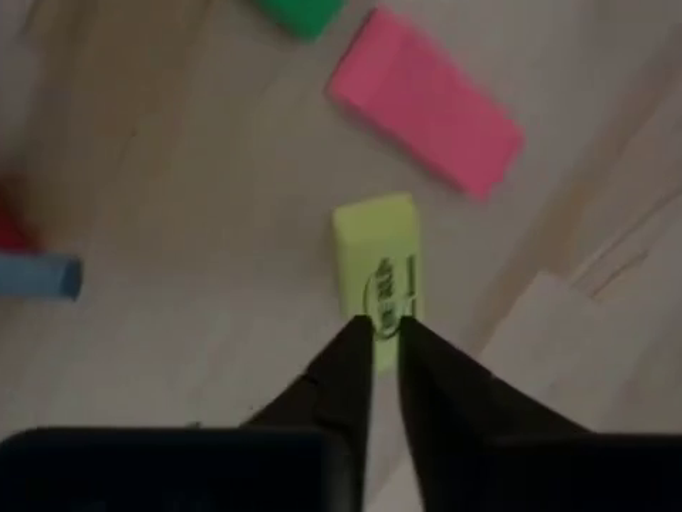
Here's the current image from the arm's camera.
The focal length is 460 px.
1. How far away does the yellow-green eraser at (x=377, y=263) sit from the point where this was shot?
0.121 m
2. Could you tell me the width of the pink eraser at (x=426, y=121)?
0.021 m
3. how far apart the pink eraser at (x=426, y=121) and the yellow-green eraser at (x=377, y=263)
0.037 m
